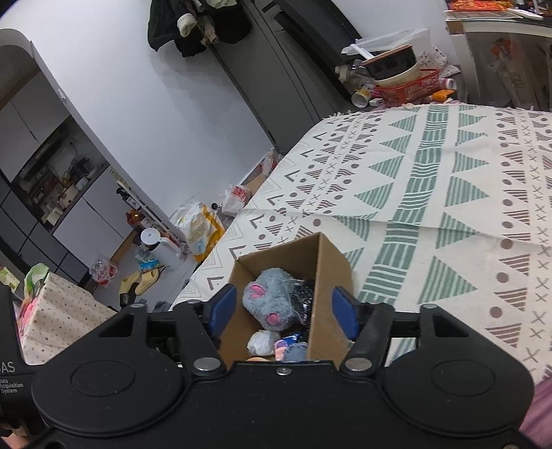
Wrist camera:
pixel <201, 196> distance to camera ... 59.1in
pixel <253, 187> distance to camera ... 64.3in
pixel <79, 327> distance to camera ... 19.9in
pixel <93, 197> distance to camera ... 76.3in
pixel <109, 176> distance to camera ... 79.6in
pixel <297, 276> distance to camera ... 15.1in
